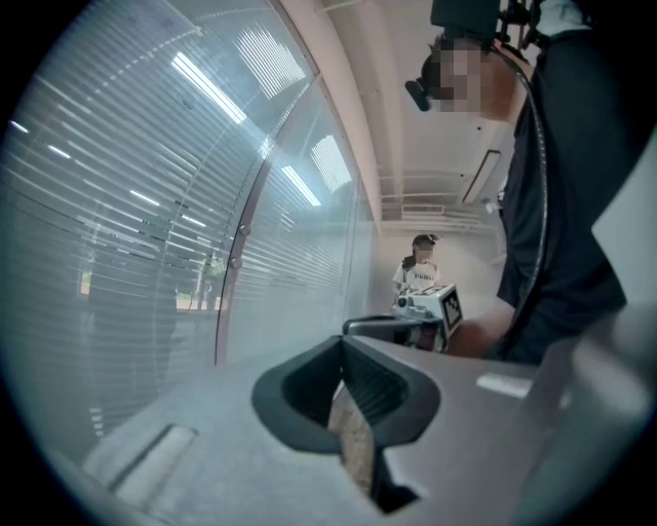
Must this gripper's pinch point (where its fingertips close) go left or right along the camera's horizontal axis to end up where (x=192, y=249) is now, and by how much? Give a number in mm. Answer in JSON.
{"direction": "left", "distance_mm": 346}

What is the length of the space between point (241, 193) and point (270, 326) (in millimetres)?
469

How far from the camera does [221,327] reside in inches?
13.97

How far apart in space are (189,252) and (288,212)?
39.9 centimetres

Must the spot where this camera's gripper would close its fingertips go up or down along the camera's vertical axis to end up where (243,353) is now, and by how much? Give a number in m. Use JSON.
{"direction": "down", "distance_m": 0.248}

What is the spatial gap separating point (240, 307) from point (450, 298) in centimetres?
51.5

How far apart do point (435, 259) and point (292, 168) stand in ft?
11.171

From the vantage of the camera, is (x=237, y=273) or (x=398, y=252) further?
(x=398, y=252)

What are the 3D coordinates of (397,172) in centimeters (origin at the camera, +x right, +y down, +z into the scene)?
(121.8, -165.0, 254.2)

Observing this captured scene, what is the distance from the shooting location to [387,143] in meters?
2.034

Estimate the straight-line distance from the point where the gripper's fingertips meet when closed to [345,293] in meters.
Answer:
1.232

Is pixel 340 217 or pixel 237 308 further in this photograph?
pixel 340 217

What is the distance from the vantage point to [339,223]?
112.5 centimetres

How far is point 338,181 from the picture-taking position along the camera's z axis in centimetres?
107.4

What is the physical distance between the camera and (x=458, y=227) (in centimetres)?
272.2

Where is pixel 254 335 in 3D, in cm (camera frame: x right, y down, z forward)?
(-26.3, 25.3, 45.8)

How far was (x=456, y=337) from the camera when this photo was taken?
221 mm

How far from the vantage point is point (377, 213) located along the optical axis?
273.3 cm

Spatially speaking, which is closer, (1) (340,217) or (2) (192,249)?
(2) (192,249)

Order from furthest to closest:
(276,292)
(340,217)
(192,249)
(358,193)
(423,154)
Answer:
(423,154) > (358,193) > (340,217) > (276,292) > (192,249)

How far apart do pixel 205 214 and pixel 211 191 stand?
64mm

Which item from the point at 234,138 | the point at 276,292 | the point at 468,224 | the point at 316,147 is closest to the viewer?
the point at 234,138

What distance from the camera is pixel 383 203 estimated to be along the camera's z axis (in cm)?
347.0

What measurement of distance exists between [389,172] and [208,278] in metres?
3.163

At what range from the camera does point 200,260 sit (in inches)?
12.56

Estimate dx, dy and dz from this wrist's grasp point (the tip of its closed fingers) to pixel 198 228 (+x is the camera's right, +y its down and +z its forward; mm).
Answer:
(-340, -132, 200)

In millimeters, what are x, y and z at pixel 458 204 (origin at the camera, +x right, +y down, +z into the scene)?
(2796, -1231, 2779)
